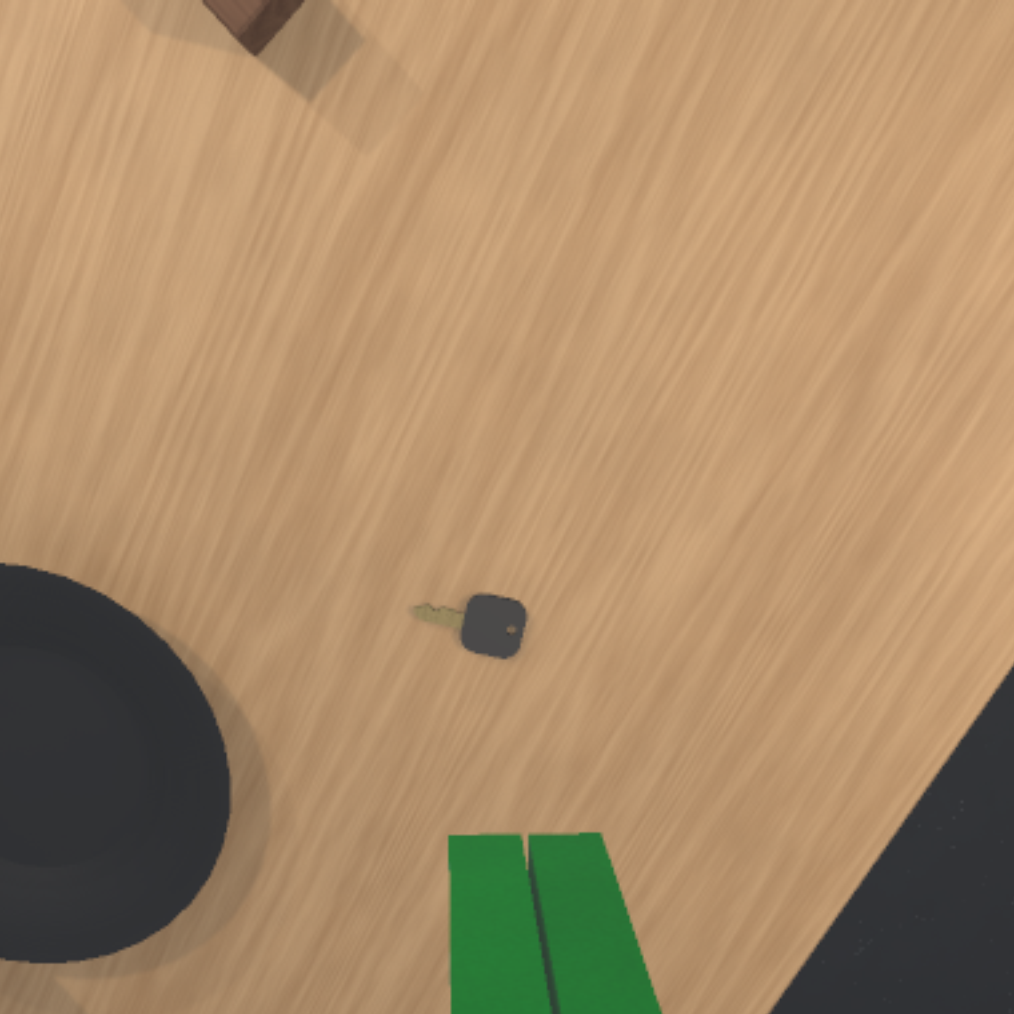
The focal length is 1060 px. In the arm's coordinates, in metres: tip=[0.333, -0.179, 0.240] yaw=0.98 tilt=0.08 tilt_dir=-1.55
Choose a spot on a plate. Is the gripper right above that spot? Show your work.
Plate: pixel (14, 761)
Spot straight below the gripper: (519, 509)
Error right in the image ≈ -0.210 m
Error up in the image ≈ -0.106 m
Image right, in the arm's axes = (cos(yaw), sin(yaw)) = (cos(0.98), sin(0.98)) = (0.557, 0.830)
Image up, in the arm's axes = (-sin(yaw), cos(yaw)) = (-0.830, 0.557)
Move = error right · image right + error up · image up = -0.210 · (0.557, 0.830) + (-0.106) · (-0.830, 0.557) = (-0.029, -0.233) m
New position = tip + move = (0.333, -0.179) + (-0.029, -0.233) = (0.304, -0.412) m
Distance to move = √((-0.029)² + (-0.233)²) = 0.235 m
Lined up (within 0.02 m)? 0.235 ≥ 0.02, so no
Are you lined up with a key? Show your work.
Key: pixel (484, 623)
Spot straight below the gripper: (519, 509)
Error right in the image ≈ -0.014 m
Error up in the image ≈ -0.044 m
Image right, in the arm's axes = (cos(yaw), sin(yaw)) = (cos(0.98), sin(0.98)) = (0.557, 0.830)
Image up, in the arm's axes = (-sin(yaw), cos(yaw)) = (-0.830, 0.557)
Move = error right · image right + error up · image up = -0.014 · (0.557, 0.830) + (-0.044) · (-0.830, 0.557) = (0.029, -0.036) m
New position = tip + move = (0.333, -0.179) + (0.029, -0.036) = (0.362, -0.215) m
Distance to move = √(0.029² + (-0.036)²) = 0.046 m
Lined up (within 0.02 m)? 0.046 ≥ 0.02, so no
